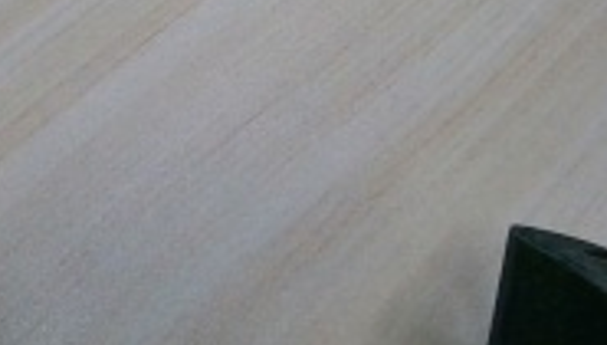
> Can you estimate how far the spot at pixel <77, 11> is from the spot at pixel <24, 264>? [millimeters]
55
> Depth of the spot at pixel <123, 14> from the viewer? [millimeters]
139
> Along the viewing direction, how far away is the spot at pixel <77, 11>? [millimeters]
138
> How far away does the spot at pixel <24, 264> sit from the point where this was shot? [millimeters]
109
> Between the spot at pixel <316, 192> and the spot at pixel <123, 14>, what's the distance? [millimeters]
53
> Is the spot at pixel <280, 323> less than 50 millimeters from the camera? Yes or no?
no
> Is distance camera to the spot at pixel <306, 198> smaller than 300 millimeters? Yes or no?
yes
